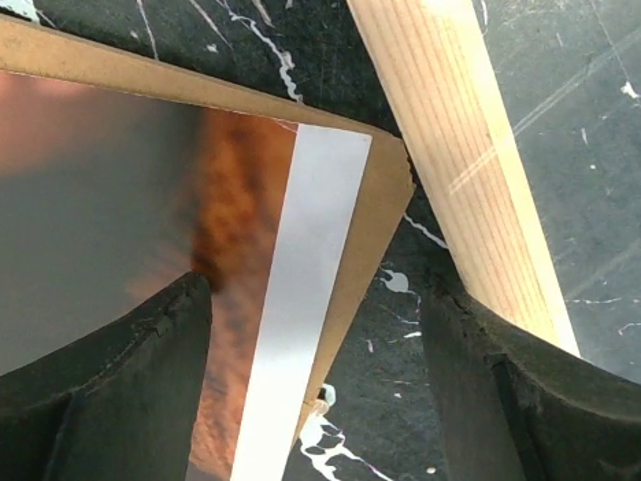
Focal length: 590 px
**I'd like the distance from the camera to the brown backing board near (28, 44). Give it in cm. Format: JSON**
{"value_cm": 11.8}

**Does the surface at (333, 70) sit beyond the 20 cm mark from the camera? Format: JSON**
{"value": false}

**Camera-to-surface at (329, 206) range? Give it in cm. Format: JSON**
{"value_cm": 13.8}

**Can you tell if the surface at (197, 365) is more than 20 cm away from the camera? Format: JSON**
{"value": false}

**Tell me whether the surface at (326, 37) is closer to the camera than the surface at (95, 406). Format: JSON**
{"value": false}

**how far between the brown backing board near (28, 44) and the surface at (326, 37)
Give it in cm. Format: JSON**
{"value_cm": 6.0}

